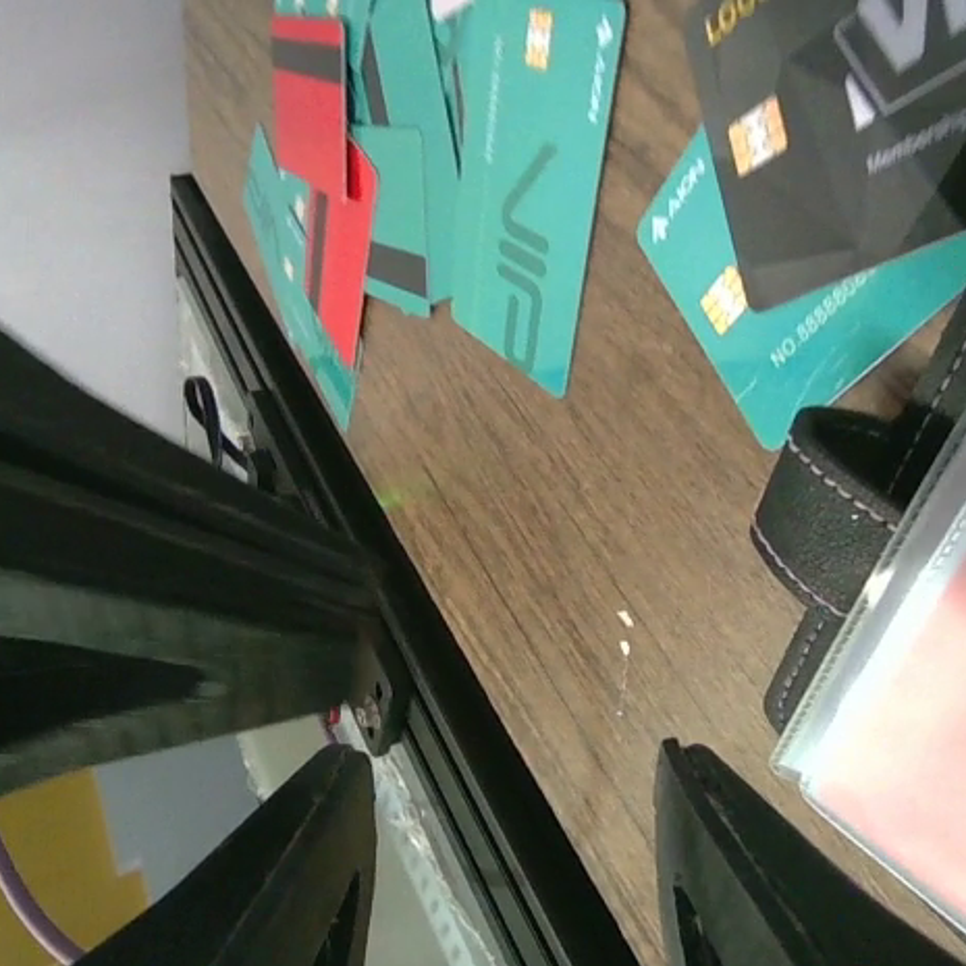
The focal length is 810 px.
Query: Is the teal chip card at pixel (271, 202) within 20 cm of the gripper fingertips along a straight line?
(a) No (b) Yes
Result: a
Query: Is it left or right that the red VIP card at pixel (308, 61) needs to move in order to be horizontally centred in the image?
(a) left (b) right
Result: b
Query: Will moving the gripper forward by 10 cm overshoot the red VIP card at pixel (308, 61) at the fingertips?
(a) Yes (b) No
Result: b
